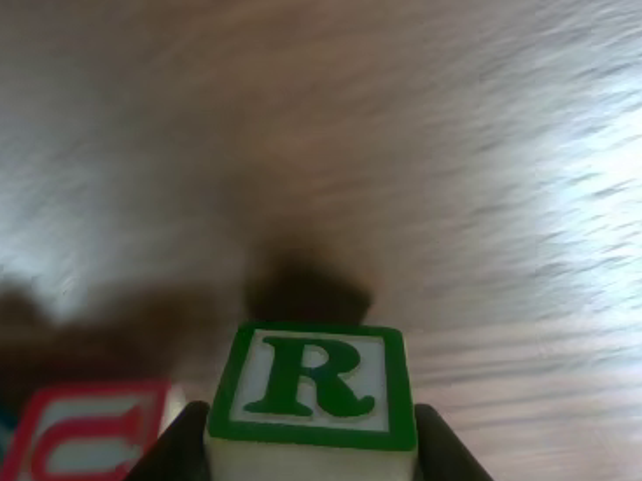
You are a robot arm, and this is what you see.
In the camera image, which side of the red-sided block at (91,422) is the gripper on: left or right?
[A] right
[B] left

A

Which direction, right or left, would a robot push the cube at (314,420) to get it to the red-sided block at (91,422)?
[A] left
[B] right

A

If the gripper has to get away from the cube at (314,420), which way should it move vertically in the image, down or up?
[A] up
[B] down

B

